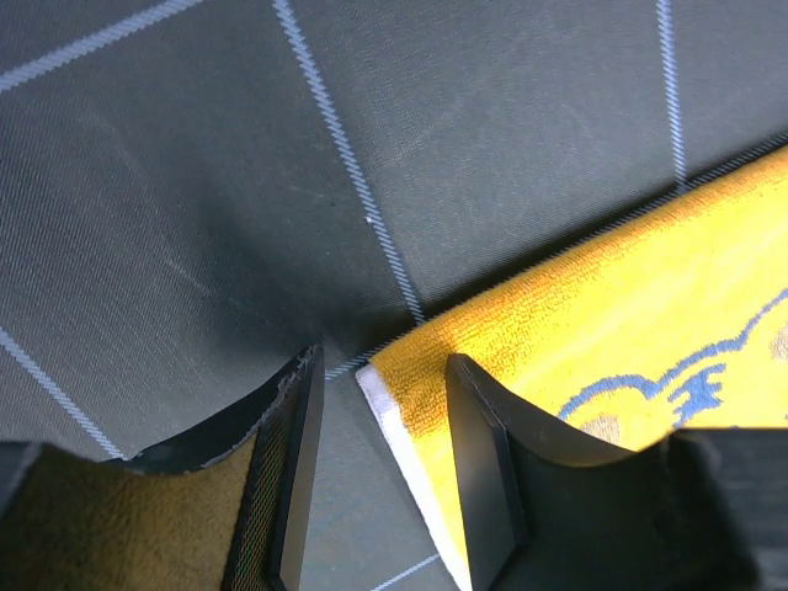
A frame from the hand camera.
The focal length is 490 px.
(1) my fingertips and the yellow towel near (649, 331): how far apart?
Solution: approximately 104 mm
